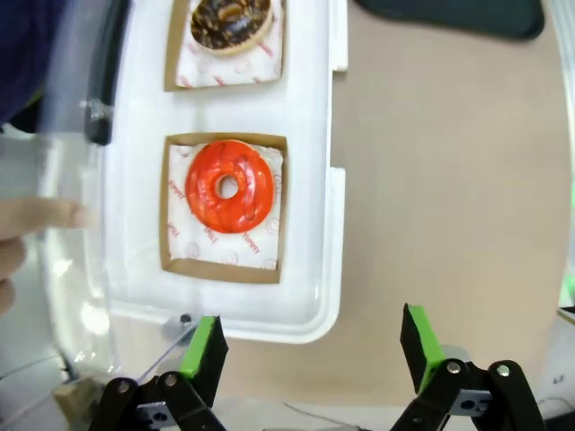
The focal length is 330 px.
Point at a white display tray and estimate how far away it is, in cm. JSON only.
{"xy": [296, 310], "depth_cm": 33.3}
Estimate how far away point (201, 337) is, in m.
0.118
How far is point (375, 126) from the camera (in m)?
0.319
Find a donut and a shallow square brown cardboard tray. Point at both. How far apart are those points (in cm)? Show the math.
Donut: at (236, 215), depth ~ 30.7 cm
Shallow square brown cardboard tray: at (186, 267), depth ~ 33.6 cm
Difference in the image plane ~ 8.2 cm
Depth difference = 33.6 - 30.7 = 2.9 cm
Total distance = sqrt(difference in the image plane**2 + depth difference**2) = sqrt(8.2**2 + 2.9**2) = 8.7 cm
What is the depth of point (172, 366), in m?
0.100
